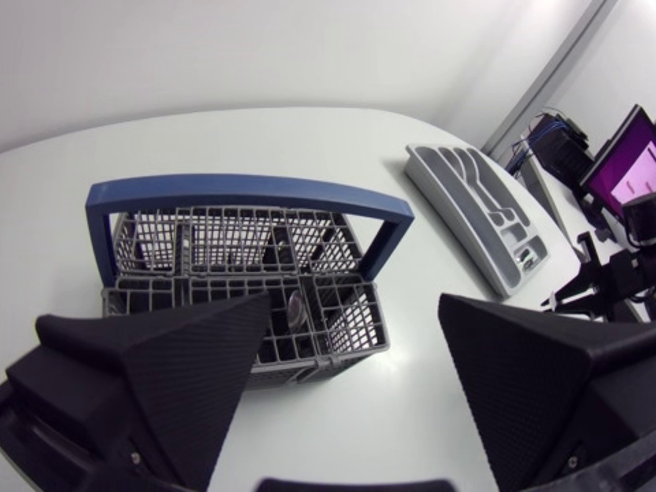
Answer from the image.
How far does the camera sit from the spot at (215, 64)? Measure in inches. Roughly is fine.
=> I'd estimate 18 in.
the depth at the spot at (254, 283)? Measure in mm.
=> The depth is 238 mm.
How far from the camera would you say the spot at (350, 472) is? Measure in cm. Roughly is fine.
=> Its depth is about 27 cm.
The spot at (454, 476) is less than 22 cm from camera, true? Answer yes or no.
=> No.
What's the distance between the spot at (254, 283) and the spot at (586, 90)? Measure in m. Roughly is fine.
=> Somewhere around 2.36 m.
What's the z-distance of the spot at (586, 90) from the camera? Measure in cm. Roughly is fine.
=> About 134 cm from the camera.
